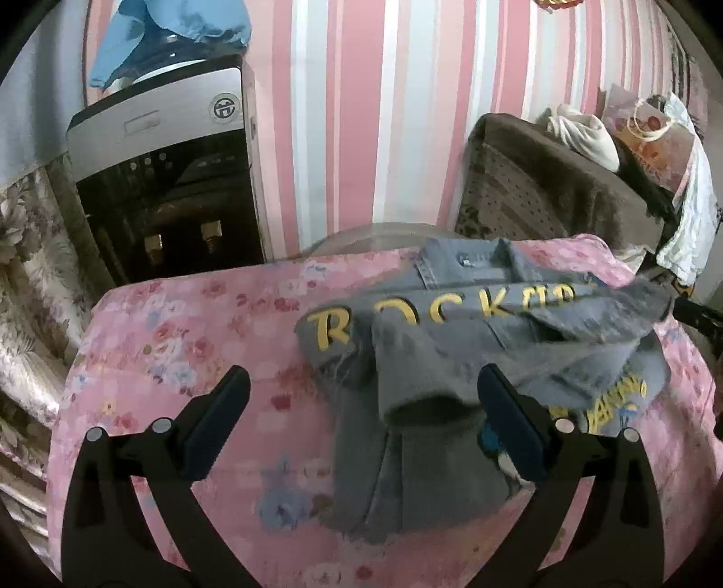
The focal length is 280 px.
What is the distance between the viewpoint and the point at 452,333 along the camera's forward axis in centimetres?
22.1

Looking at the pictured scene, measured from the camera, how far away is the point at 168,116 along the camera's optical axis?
0.918 feet

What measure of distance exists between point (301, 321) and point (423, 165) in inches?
28.24

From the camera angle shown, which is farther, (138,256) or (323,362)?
(138,256)

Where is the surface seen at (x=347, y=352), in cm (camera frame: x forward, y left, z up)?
(21.6, 1.1, -4.9)

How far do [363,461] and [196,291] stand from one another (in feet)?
0.933

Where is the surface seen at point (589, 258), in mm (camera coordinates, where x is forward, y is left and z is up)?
(409, -447, 61)

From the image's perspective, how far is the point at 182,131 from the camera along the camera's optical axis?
30.5cm

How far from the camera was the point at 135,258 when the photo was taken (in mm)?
436

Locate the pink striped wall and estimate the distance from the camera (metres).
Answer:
[362,113], 0.641 metres

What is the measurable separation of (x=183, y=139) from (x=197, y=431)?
1.406ft

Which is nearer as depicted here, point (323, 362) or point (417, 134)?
point (323, 362)

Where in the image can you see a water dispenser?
(167, 181)

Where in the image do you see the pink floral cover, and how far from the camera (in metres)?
[181,362], 0.234 metres

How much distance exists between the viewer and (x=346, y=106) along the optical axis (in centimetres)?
61.8

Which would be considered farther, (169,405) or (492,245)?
(492,245)

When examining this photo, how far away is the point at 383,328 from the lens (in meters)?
0.203

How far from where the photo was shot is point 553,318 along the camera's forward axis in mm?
219

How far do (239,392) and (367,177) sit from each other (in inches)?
30.54

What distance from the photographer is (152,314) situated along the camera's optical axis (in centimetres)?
27.6
